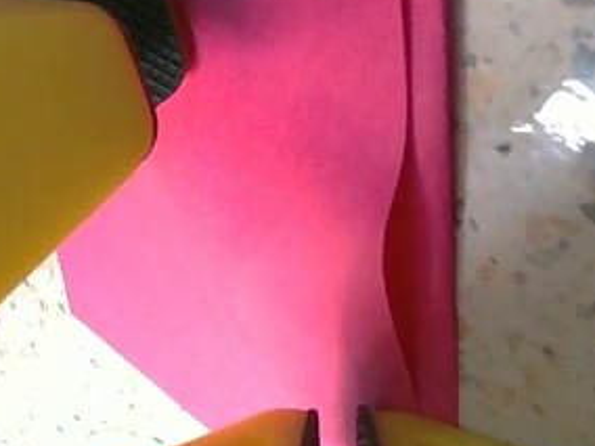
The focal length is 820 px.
How far is the point at [573, 103] from the point at [323, 229]?
1: 6.3 cm
2: 11.5 cm
3: 1.9 cm
4: 3.5 cm
Answer:
4
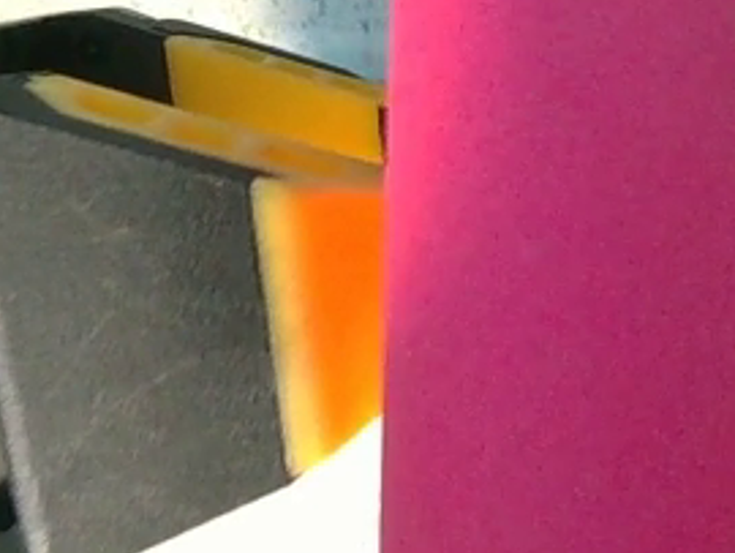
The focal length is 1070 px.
How far is the point at [338, 238] from the point at [464, 47]?
1: 0.6 cm
2: 6.0 cm
3: 2.8 cm
4: 1.3 cm
Answer:
3
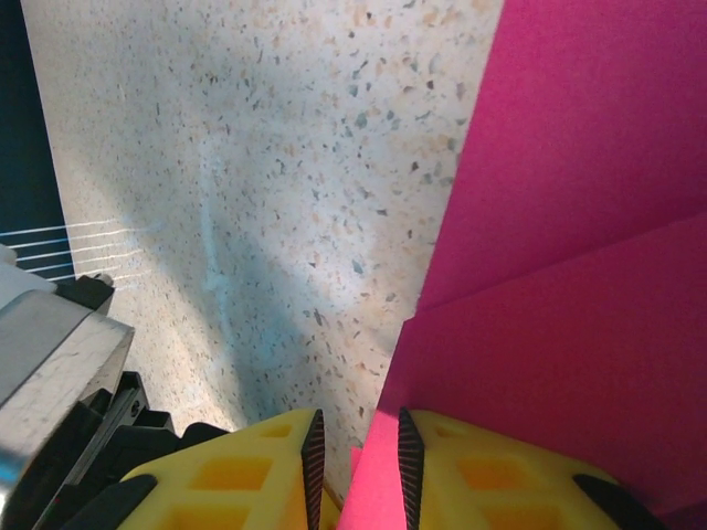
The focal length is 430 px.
How far is the point at [533, 194] from the point at [28, 82]?
1: 41.7 cm
2: 61.4 cm
Answer:
2
